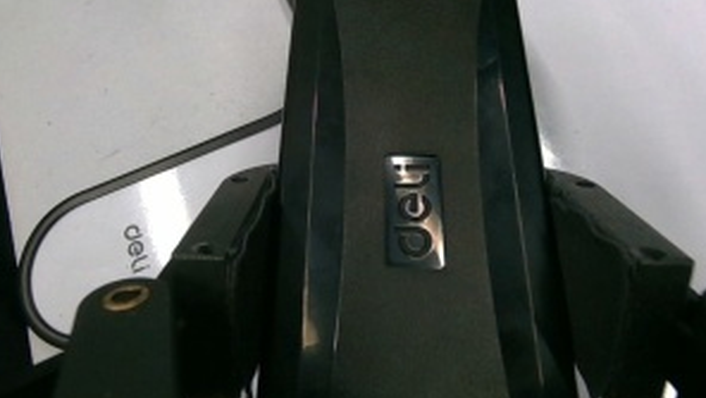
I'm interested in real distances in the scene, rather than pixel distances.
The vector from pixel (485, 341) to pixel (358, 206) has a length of 27 mm.
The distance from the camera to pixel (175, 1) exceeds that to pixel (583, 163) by 29 mm.
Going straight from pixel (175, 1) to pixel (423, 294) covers 130 mm.
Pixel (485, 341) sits 74 mm from the camera.
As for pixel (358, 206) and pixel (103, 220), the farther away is pixel (103, 220).
